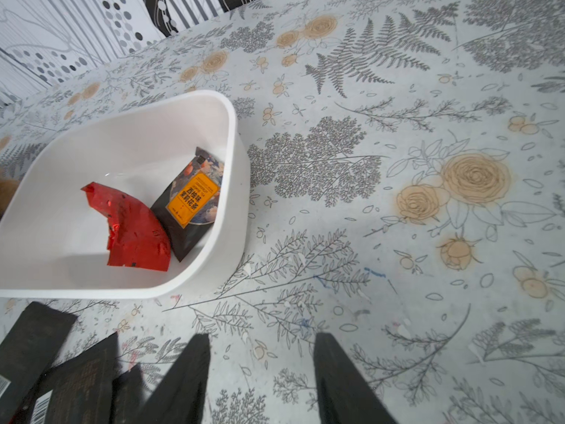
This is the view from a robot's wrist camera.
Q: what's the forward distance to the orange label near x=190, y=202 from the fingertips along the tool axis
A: 15.4 cm.
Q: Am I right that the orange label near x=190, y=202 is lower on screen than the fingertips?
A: No.
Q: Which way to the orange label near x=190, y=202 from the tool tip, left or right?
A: Left, I think.
